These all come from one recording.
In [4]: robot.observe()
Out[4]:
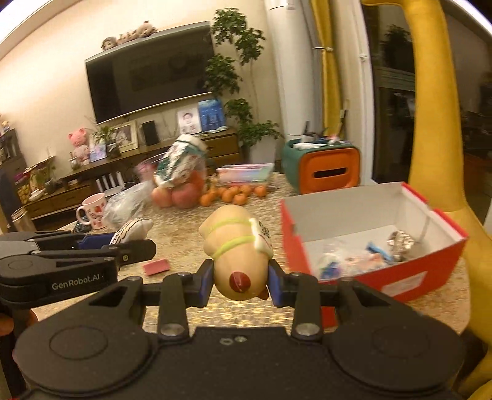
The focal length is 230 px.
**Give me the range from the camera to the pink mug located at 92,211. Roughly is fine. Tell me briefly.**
611 mm from the camera.

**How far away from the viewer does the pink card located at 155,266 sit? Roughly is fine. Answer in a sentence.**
I'd say 427 mm.

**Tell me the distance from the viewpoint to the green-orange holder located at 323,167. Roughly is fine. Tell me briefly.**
About 537 mm.

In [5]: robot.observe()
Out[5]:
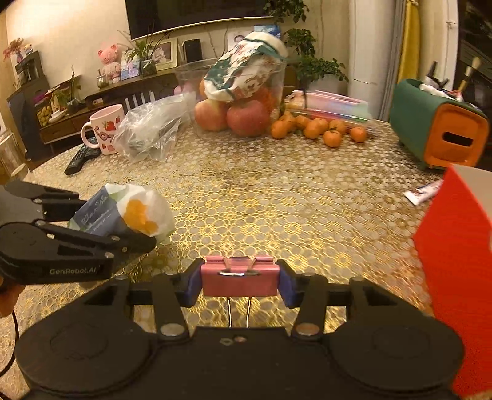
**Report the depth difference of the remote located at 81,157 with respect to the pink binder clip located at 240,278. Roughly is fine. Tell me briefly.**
Around 314 mm deeper.

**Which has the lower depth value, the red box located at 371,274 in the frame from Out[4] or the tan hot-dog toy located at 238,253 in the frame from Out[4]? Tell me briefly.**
The tan hot-dog toy, it seems.

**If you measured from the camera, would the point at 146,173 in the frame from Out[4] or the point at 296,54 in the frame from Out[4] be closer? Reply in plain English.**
The point at 146,173 in the frame from Out[4], by the look of it.

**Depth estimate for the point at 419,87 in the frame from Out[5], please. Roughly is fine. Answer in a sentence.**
The camera is 305 mm from the point at 419,87 in the frame from Out[5].

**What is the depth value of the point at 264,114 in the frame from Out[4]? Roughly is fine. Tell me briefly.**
Maybe 1807 mm.

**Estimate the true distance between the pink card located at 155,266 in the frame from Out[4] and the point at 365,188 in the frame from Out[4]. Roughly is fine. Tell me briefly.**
Around 441 mm.

